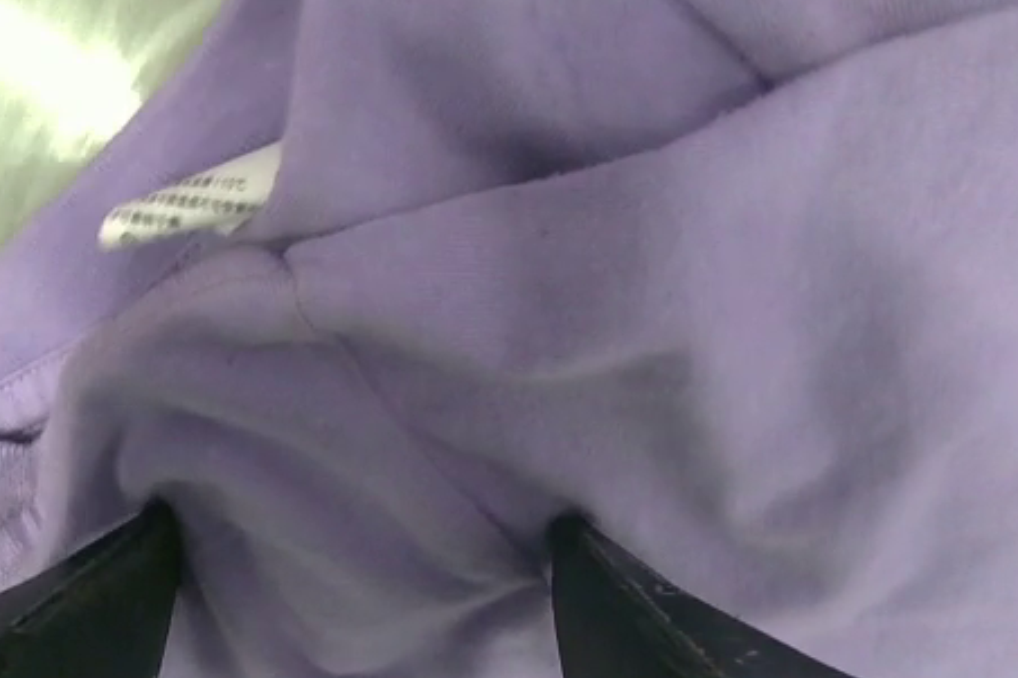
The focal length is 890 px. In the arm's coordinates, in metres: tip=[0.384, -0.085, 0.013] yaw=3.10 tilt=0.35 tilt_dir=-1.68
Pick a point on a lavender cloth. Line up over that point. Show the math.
Lavender cloth: at (688, 221)
Where the gripper would land: (362, 533)
Offset right in the image: about 0.045 m
Offset up in the image: about 0.055 m
Image right, in the arm's axes = (cos(yaw), sin(yaw)) = (cos(3.10), sin(3.10)) = (-0.999, 0.042)
Image up, in the arm's axes = (-sin(yaw), cos(yaw)) = (-0.042, -0.999)
Move = offset right * image right + offset up * image up = 0.045 * (-0.999, 0.042) + 0.055 * (-0.042, -0.999) = (-0.047, -0.053) m
New position = tip + move = (0.384, -0.085) + (-0.047, -0.053) = (0.337, -0.138) m
Distance to move = sqrt((-0.047)^2 + (-0.053)^2) = 0.071 m
Already lined up (within 0.02 m)? 0.071 >= 0.02, so no
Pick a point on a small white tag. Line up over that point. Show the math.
Small white tag: at (217, 199)
Where the gripper would land: (362, 533)
Offset right in the image: about -0.019 m
Offset up in the image: about 0.057 m
Image right, in the arm's axes = (cos(yaw), sin(yaw)) = (cos(3.10), sin(3.10)) = (-0.999, 0.042)
Image up, in the arm's axes = (-sin(yaw), cos(yaw)) = (-0.042, -0.999)
Move = offset right * image right + offset up * image up = -0.019 * (-0.999, 0.042) + 0.057 * (-0.042, -0.999) = (0.017, -0.058) m
New position = tip + move = (0.384, -0.085) + (0.017, -0.058) = (0.401, -0.143) m
Distance to move = sqrt(0.017^2 + (-0.058)^2) = 0.060 m
Already lined up (within 0.02 m)? 0.060 >= 0.02, so no
